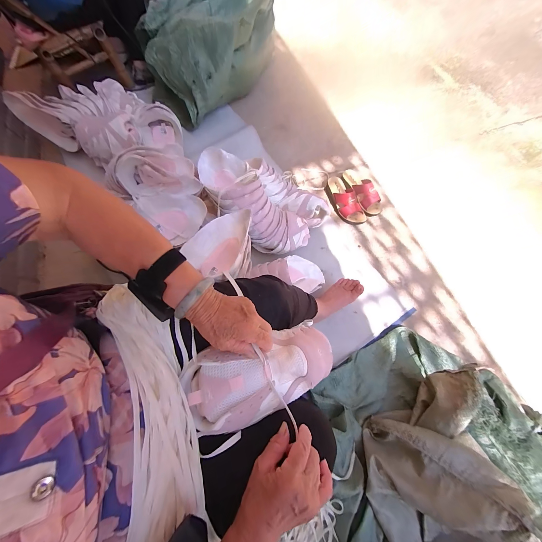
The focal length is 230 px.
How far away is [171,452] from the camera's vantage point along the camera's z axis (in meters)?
0.29

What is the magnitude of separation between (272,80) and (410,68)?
32.08 inches

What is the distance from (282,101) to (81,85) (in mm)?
842

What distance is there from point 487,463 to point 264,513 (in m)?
0.59

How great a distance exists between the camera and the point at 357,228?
89.1cm

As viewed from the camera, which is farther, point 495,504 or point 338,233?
point 338,233

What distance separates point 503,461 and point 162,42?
5.959 ft

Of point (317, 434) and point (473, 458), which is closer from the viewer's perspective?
point (317, 434)

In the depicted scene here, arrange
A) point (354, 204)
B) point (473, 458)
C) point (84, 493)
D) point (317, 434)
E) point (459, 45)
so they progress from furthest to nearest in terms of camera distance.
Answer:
point (459, 45) > point (354, 204) > point (473, 458) > point (317, 434) > point (84, 493)

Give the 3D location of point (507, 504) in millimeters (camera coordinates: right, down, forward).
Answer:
(469, 462, 454)

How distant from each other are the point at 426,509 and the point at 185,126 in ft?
4.90

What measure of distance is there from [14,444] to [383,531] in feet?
2.58

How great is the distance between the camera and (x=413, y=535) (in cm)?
55.8

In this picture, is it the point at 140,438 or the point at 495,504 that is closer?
the point at 140,438

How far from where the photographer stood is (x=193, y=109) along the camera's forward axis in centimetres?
97.3

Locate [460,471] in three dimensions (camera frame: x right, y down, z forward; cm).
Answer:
(41.9, 44.2, 50.5)

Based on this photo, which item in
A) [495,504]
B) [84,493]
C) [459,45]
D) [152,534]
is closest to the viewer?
[84,493]

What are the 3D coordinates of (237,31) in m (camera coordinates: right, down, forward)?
(-0.119, -0.862, 0.824)

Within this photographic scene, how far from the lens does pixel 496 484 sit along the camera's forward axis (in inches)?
19.09

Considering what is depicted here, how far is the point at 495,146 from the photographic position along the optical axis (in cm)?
108.9

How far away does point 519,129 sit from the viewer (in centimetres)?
114.1

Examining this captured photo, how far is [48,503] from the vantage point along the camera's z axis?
0.523 ft

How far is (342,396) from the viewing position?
67.8 centimetres
